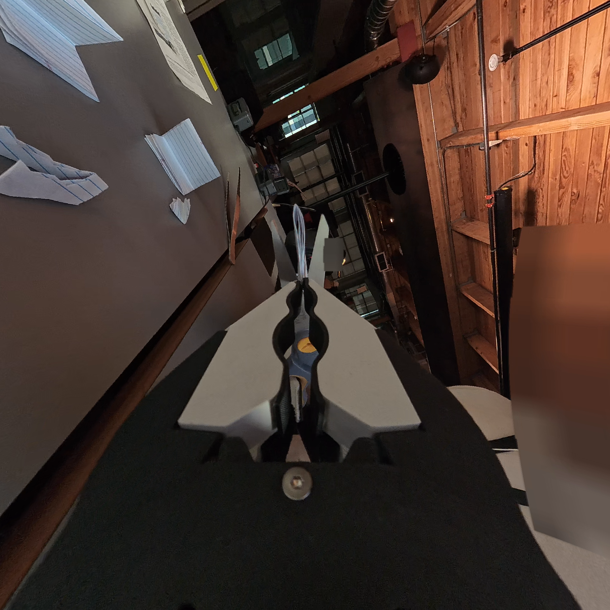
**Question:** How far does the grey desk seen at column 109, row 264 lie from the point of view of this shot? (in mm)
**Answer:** ~171 mm

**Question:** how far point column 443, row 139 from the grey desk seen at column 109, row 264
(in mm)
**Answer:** ~4643 mm

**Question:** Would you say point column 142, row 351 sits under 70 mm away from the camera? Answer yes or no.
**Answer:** no

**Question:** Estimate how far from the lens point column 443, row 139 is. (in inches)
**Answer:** ~142.4 in

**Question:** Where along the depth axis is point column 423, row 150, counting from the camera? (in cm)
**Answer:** ~377.5 cm

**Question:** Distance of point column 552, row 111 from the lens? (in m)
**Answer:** ~2.303 m

